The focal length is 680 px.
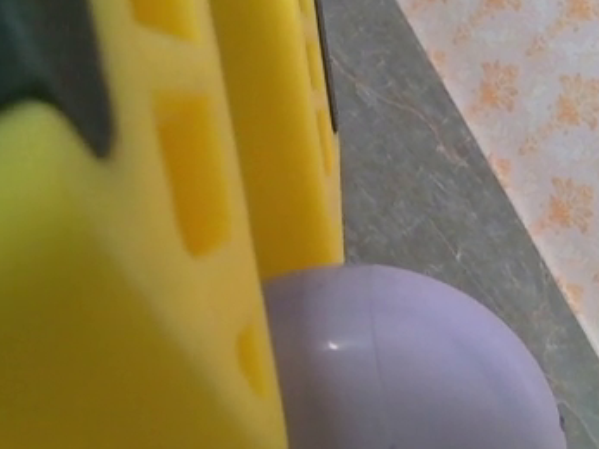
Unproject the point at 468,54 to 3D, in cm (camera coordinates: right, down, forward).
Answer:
(17.6, -17.7, 69.0)

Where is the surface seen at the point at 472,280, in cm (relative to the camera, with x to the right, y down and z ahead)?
(14.5, 4.7, 55.4)

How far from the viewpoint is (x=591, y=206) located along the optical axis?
1.952 ft

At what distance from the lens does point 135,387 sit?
0.128 feet

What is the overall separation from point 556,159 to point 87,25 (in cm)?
63.9

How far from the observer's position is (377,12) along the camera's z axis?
701 mm

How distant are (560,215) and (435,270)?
164mm

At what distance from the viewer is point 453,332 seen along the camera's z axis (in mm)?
73

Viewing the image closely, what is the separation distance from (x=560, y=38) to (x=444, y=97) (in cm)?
12.5

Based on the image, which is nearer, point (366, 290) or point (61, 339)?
point (61, 339)

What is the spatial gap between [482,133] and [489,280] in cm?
18.2

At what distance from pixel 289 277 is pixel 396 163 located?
51.9cm

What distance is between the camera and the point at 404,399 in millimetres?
70

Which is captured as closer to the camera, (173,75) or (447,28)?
(173,75)

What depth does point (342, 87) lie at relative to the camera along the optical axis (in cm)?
61.0

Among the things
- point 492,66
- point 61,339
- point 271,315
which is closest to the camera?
point 61,339

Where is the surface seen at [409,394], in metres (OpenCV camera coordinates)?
(0.012, 0.018, 0.070)

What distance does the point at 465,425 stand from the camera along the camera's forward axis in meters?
0.07

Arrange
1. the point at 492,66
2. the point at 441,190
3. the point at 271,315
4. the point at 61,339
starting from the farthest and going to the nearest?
the point at 492,66, the point at 441,190, the point at 271,315, the point at 61,339

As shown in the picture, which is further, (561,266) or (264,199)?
(561,266)

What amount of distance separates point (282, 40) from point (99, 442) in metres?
0.06

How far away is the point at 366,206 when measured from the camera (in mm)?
544

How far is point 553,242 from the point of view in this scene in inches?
24.76
